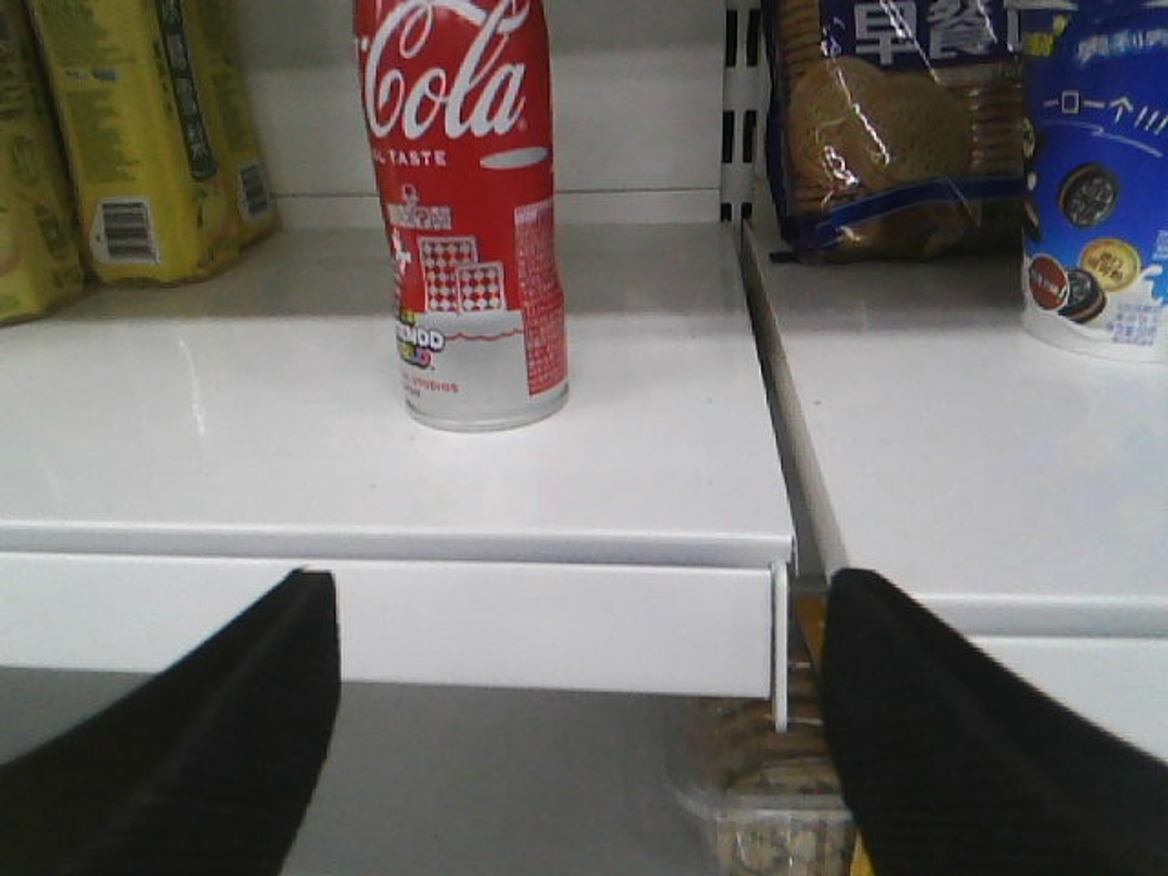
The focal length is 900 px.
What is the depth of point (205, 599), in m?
0.218
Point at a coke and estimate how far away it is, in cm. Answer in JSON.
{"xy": [464, 208], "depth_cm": 24.2}
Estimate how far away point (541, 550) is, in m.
0.213
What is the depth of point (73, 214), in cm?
43.0
